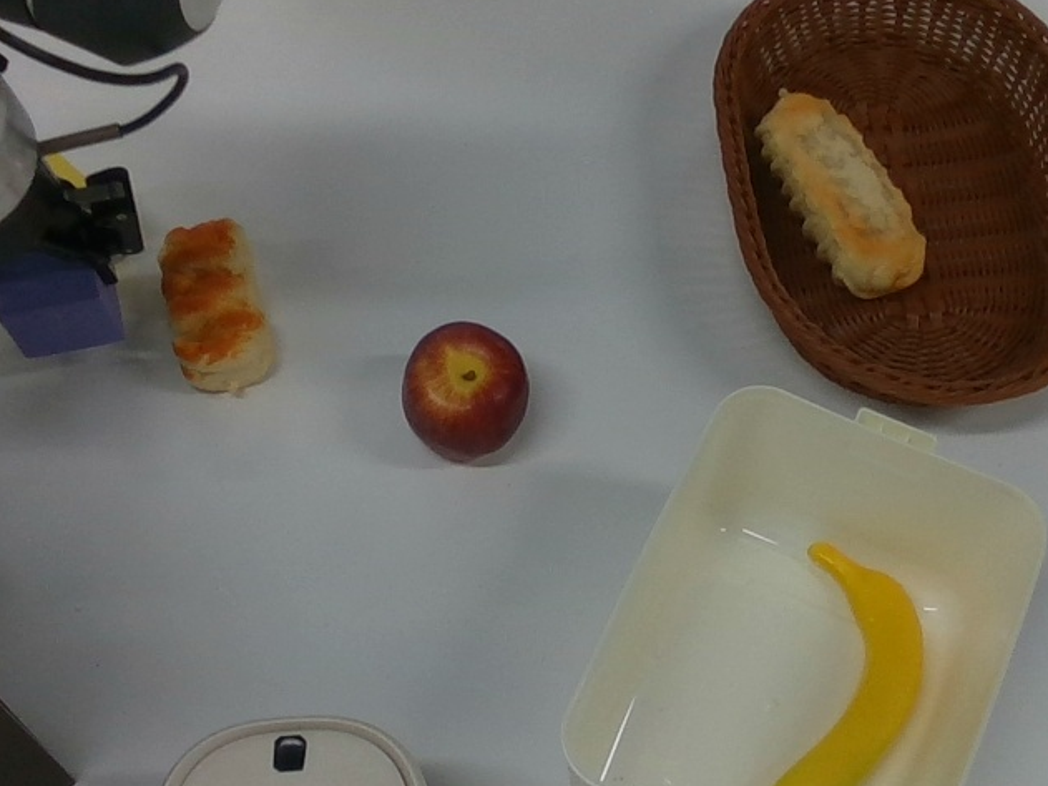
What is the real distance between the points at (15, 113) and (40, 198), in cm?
6.9
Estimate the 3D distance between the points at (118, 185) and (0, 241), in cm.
8.3
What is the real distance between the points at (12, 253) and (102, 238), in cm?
9.3
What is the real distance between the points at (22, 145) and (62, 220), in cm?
10.2
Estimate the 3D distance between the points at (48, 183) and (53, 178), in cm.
1.0
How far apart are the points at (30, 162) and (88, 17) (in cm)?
11.8
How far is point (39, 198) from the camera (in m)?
0.747
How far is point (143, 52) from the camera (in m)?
0.638
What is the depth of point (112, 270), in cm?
88.7
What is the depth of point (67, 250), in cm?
81.9
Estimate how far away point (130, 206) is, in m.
0.805
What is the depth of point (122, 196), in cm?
80.3
